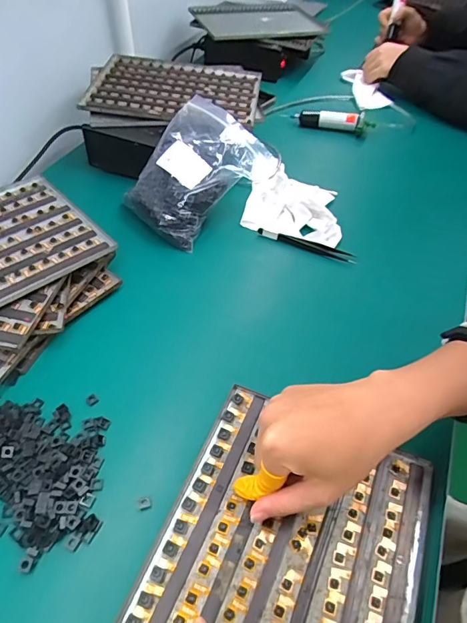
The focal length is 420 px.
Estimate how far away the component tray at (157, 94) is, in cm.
65.3
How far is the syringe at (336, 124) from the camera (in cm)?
71.7
